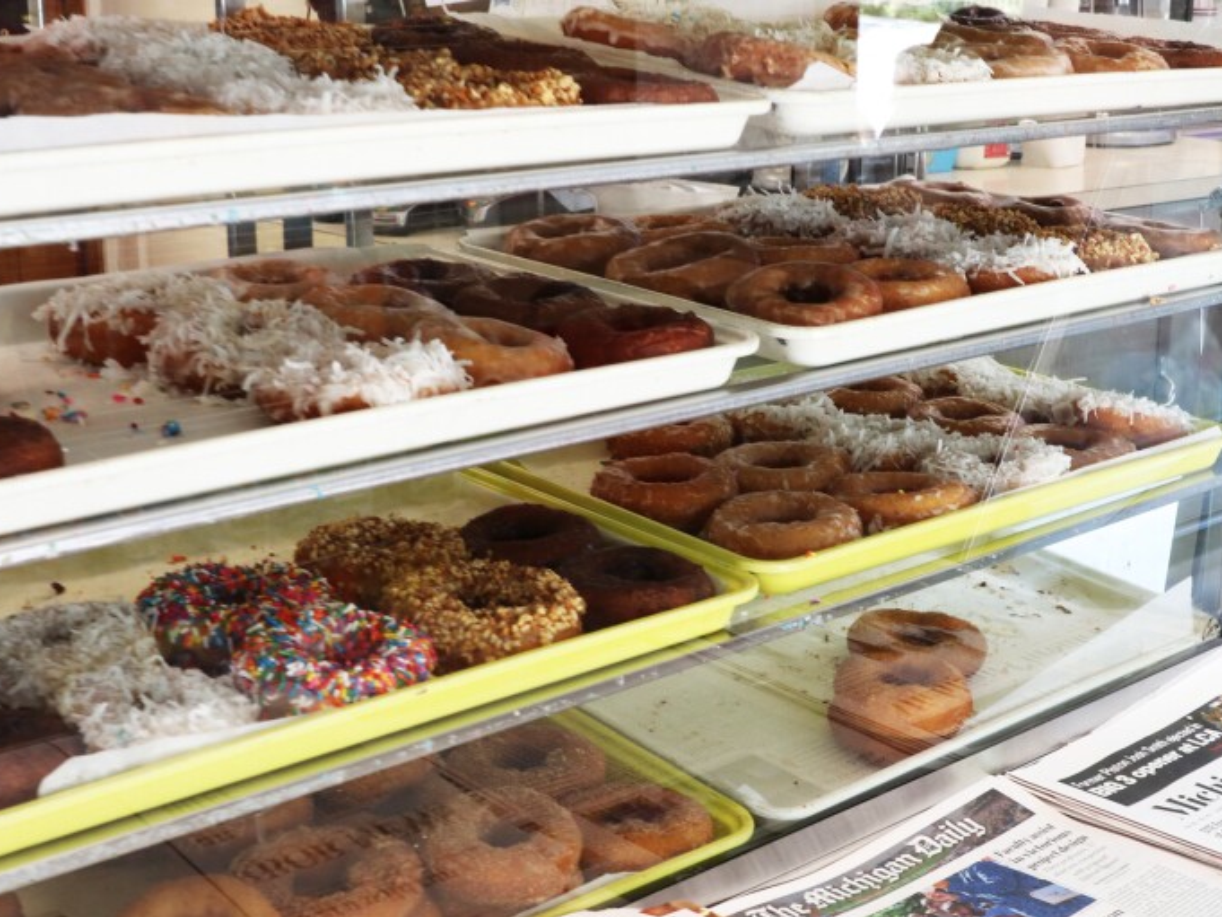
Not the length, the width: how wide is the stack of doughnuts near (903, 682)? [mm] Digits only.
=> 92
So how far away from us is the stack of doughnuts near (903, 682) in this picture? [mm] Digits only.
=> 1486
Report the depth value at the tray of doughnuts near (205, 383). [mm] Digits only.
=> 1133
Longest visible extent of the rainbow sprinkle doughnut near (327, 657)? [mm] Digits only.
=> 100
